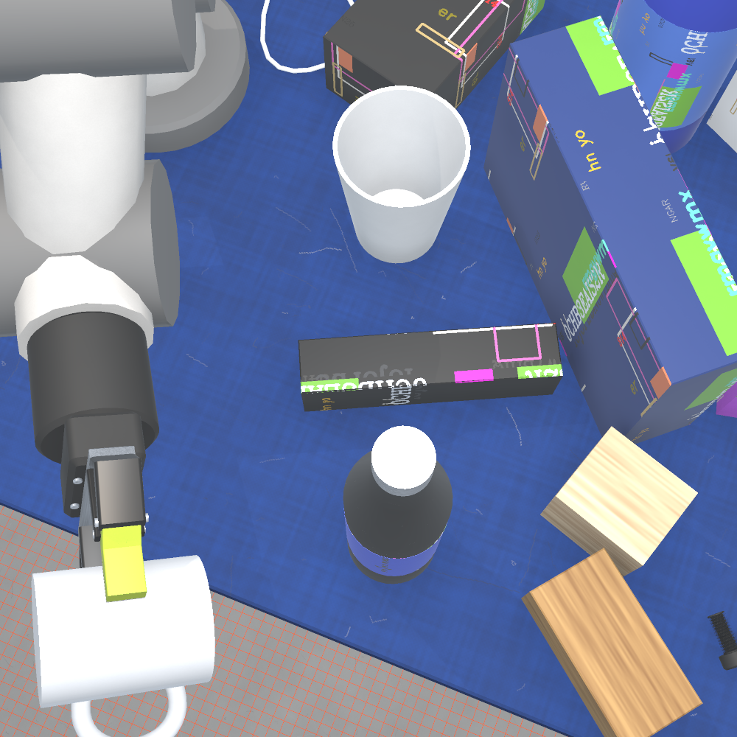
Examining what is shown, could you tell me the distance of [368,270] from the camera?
77.2 centimetres

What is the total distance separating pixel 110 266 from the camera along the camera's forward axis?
63.4 cm

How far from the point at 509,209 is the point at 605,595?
0.282 m

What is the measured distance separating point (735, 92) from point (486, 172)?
0.607 feet

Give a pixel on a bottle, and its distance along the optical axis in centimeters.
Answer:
(396, 506), 52.6 centimeters

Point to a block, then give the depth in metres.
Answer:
[619,503], 0.656 metres

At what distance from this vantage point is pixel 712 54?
0.677 metres

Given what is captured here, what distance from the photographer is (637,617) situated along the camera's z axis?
2.153 feet

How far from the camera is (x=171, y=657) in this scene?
539 mm

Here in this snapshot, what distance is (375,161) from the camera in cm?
75.1

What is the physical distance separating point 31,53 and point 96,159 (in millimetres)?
79

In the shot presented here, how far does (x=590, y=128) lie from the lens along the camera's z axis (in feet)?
2.074

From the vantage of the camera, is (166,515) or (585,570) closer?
(585,570)

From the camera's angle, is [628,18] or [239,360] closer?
[628,18]

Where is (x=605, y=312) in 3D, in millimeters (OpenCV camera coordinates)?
(144, -34, 644)

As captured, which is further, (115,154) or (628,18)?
(628,18)

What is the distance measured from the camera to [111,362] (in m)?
0.609

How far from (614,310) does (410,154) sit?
0.204 metres

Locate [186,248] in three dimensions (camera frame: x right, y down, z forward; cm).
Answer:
(-13.3, -8.8, 77.7)
